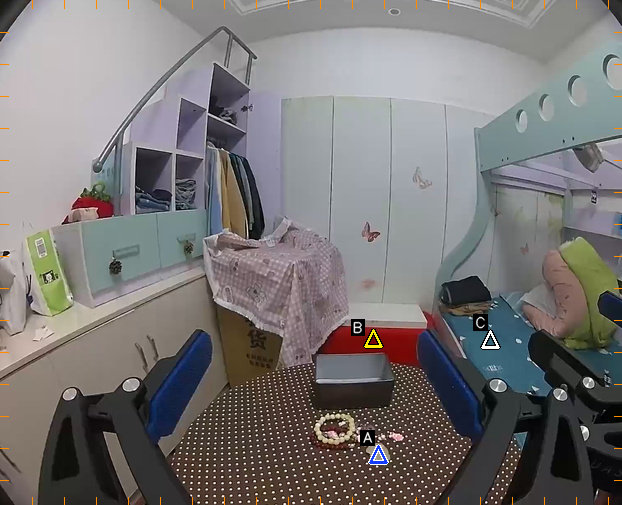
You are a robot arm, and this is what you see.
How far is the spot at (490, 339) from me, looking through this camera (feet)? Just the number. 3.5
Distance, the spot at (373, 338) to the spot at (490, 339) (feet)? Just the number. 2.3
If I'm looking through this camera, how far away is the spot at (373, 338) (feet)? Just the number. 4.8
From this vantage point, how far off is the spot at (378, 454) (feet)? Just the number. 0.9
